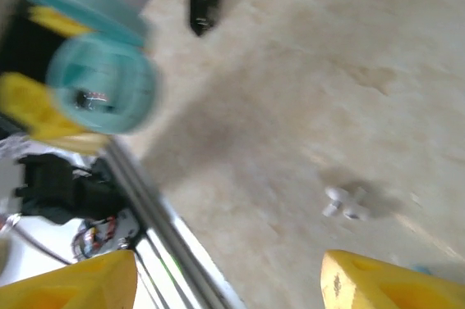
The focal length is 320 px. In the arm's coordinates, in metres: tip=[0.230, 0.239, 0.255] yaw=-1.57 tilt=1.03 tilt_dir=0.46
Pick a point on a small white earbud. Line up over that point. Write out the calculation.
Small white earbud: pixel (343, 199)
Spot straight below the gripper: (398, 279)
Error right in the picture ~ -0.031 m
Error up in the picture ~ 0.072 m
Picture right, in the arm's axes = (cos(yaw), sin(yaw)) = (cos(-1.57), sin(-1.57)) = (0.001, -1.000)
Picture up, in the arm's axes = (-sin(yaw), cos(yaw)) = (1.000, 0.001)
Move = error right * picture right + error up * picture up = -0.031 * (0.001, -1.000) + 0.072 * (1.000, 0.001) = (0.072, 0.031) m
New position = tip + move = (0.230, 0.239) + (0.072, 0.031) = (0.302, 0.270) m
Distance to move = sqrt(0.072**2 + 0.031**2) = 0.078 m
Lined up already (within 0.02 m)? 0.078 >= 0.02, so no
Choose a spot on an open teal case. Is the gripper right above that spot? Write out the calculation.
Open teal case: pixel (103, 90)
Spot straight below the gripper: (398, 279)
Error right in the picture ~ -0.047 m
Error up in the picture ~ 0.069 m
Picture right, in the arm's axes = (cos(yaw), sin(yaw)) = (cos(-1.57), sin(-1.57)) = (0.001, -1.000)
Picture up, in the arm's axes = (-sin(yaw), cos(yaw)) = (1.000, 0.001)
Move = error right * picture right + error up * picture up = -0.047 * (0.001, -1.000) + 0.069 * (1.000, 0.001) = (0.069, 0.047) m
New position = tip + move = (0.230, 0.239) + (0.069, 0.047) = (0.299, 0.286) m
Distance to move = sqrt(0.069**2 + 0.047**2) = 0.083 m
Lined up (within 0.02 m)? 0.083 >= 0.02, so no
